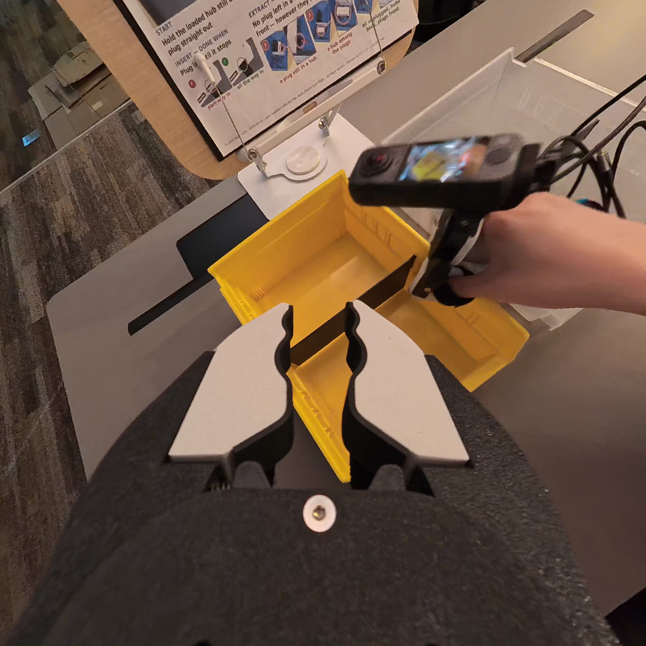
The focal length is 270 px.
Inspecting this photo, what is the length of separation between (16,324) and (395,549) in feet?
7.569

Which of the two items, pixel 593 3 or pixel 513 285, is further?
pixel 593 3

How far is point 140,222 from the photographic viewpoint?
1.583m

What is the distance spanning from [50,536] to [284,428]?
1.770 meters

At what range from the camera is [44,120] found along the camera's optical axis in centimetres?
218.7

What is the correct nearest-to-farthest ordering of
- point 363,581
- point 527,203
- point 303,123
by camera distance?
1. point 363,581
2. point 527,203
3. point 303,123

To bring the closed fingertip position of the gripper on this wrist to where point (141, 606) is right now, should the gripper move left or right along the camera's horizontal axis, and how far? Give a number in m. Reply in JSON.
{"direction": "left", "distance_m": 0.025}

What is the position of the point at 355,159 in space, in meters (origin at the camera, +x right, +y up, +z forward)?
(0.056, 0.283, 0.469)

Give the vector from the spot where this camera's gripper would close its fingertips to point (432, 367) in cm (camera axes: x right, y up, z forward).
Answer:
(3.7, -2.3, -5.5)

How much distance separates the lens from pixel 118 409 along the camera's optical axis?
41.3 centimetres

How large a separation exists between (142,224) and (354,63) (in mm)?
1680

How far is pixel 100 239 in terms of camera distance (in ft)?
5.285

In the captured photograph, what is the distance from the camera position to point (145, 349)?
438 millimetres

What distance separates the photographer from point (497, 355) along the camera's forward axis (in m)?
0.292

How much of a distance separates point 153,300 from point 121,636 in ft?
1.677

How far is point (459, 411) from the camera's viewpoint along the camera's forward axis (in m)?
0.074

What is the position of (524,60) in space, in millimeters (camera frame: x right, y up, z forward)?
(347, 452, 467)

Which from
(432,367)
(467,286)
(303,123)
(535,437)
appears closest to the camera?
(432,367)

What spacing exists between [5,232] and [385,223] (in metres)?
2.727

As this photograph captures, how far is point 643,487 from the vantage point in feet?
0.890

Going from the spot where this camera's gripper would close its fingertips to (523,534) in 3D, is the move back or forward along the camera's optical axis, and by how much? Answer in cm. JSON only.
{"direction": "back", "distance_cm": 9.4}

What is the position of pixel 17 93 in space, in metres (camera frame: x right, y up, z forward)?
(-2.760, 2.076, 2.447)

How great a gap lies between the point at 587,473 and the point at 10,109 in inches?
165.41

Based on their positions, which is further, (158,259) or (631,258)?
(158,259)

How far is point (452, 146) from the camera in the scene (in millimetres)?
184

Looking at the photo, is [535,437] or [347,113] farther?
[347,113]

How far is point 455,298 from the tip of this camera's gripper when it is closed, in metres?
0.172
